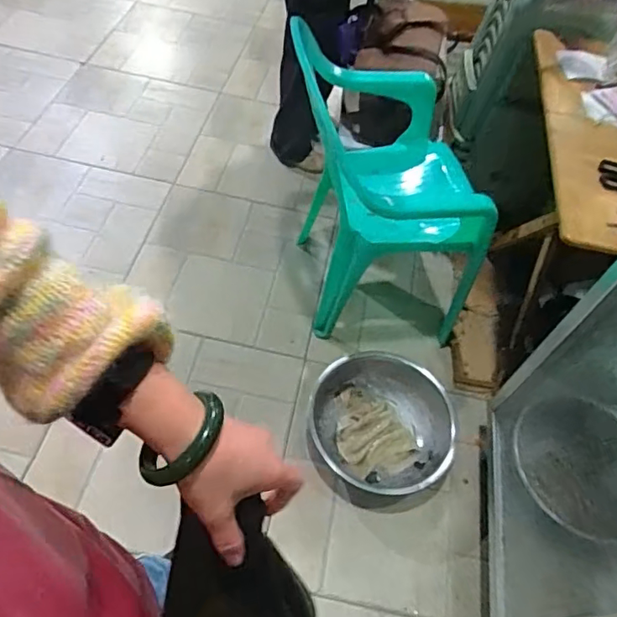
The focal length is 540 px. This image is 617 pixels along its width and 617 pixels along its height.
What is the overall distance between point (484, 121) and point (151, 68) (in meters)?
1.516

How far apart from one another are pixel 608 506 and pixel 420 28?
4.922 ft

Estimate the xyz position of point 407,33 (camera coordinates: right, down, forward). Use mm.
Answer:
(314, -870, 1700)

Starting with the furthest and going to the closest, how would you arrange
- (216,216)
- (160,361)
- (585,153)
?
(216,216) → (585,153) → (160,361)

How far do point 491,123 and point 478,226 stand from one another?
568 millimetres

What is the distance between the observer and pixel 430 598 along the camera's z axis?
49.46 inches

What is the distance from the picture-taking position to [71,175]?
1.934 metres

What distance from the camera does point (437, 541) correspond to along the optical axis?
132.2 centimetres

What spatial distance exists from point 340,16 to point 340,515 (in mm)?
1495

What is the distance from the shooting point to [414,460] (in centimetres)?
140.8

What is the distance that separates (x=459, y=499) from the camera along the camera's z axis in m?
1.382

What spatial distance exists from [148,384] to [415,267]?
153.2cm

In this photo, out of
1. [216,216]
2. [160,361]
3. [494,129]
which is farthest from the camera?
[216,216]

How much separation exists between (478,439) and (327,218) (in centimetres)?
86.8

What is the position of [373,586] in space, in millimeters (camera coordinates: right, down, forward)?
(153, 652, 1265)

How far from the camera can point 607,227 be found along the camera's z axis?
3.219 ft

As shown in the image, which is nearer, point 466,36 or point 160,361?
point 160,361

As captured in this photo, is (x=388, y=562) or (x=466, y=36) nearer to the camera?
(x=388, y=562)

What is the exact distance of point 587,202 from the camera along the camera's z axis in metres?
1.032

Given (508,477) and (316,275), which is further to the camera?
(316,275)

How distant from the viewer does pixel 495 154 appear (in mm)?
1800

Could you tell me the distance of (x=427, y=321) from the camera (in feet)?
5.732

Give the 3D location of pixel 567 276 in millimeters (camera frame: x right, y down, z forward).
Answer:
(798, -98, 1658)
